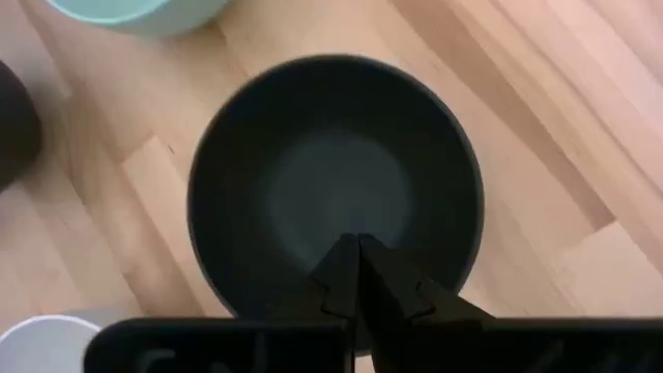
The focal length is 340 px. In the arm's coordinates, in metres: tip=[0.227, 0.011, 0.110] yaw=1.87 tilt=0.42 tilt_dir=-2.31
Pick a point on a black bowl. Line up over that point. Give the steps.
Black bowl: at (335, 155)
Where the gripper would land: (384, 217)
Error right in the image ~ -0.033 m
Error up in the image ~ 0.040 m
Image right, in the arm's axes = (cos(yaw), sin(yaw)) = (cos(1.87), sin(1.87)) = (-0.295, 0.956)
Image up, in the arm's axes = (-sin(yaw), cos(yaw)) = (-0.956, -0.295)
Move = error right * image right + error up * image up = -0.033 * (-0.295, 0.956) + 0.040 * (-0.956, -0.295) = (-0.029, -0.043) m
Target = tip + move = (0.227, 0.011) + (-0.029, -0.043) = (0.198, -0.032) m
Distance to move = sqrt((-0.029)**2 + (-0.043)**2) = 0.052 m
Already lined up (within 0.02 m)? 0.052 >= 0.02, so no
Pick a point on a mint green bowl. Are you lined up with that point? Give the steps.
Mint green bowl: at (141, 17)
Where the gripper would land: (384, 217)
Error right in the image ~ -0.134 m
Error up in the image ~ 0.117 m
Image right, in the arm's axes = (cos(yaw), sin(yaw)) = (cos(1.87), sin(1.87)) = (-0.295, 0.956)
Image up, in the arm's axes = (-sin(yaw), cos(yaw)) = (-0.956, -0.295)
Move = error right * image right + error up * image up = -0.134 * (-0.295, 0.956) + 0.117 * (-0.956, -0.295) = (-0.072, -0.163) m
Target = tip + move = (0.227, 0.011) + (-0.072, -0.163) = (0.155, -0.152) m
Distance to move = sqrt((-0.072)**2 + (-0.163)**2) = 0.178 m
Lined up (within 0.02 m)? 0.178 >= 0.02, so no
